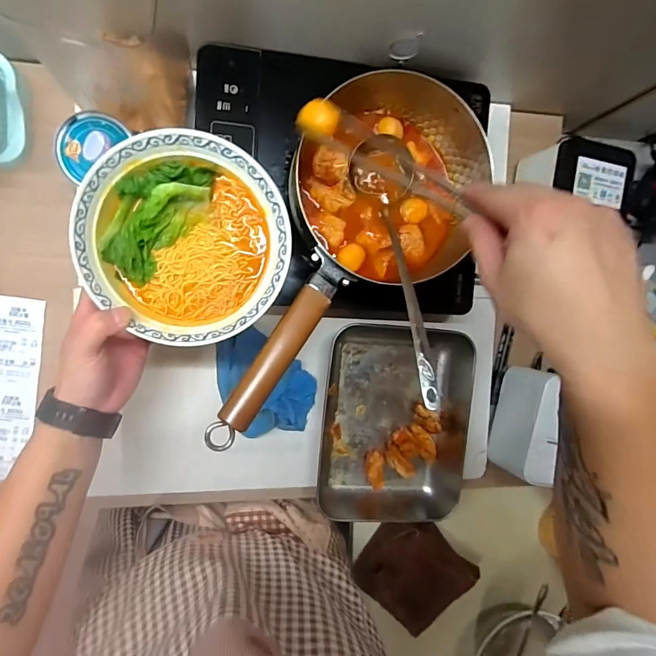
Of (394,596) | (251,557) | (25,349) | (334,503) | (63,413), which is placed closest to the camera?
(63,413)

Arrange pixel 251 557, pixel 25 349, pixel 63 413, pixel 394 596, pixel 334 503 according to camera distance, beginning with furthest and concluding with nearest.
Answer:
pixel 394 596 → pixel 334 503 → pixel 25 349 → pixel 251 557 → pixel 63 413

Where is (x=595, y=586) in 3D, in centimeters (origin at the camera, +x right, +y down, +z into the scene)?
(19.1, 18.6, 30.8)

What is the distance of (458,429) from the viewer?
575 mm

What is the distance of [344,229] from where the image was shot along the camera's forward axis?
469mm

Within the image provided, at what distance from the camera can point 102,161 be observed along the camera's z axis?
0.340 metres

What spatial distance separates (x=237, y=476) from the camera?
535 mm

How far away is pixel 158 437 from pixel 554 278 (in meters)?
0.460

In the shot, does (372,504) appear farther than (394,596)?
No

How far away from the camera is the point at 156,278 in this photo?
1.230ft

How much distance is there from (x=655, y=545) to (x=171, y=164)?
1.555 ft

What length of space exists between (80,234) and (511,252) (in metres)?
0.334

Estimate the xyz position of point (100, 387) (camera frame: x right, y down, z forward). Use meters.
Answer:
(-0.207, 0.054, 0.356)

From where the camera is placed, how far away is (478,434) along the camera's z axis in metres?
0.633

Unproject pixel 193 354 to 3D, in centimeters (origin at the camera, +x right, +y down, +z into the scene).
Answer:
(-17.2, 3.5, 50.7)

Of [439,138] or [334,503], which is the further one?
[334,503]

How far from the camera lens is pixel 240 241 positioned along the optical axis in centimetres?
39.4

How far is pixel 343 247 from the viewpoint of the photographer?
464mm

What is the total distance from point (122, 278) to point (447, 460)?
473 mm

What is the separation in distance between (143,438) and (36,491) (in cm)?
17.6

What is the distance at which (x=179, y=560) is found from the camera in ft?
1.211

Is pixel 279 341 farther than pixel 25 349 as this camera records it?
No

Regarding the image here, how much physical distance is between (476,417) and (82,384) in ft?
1.744
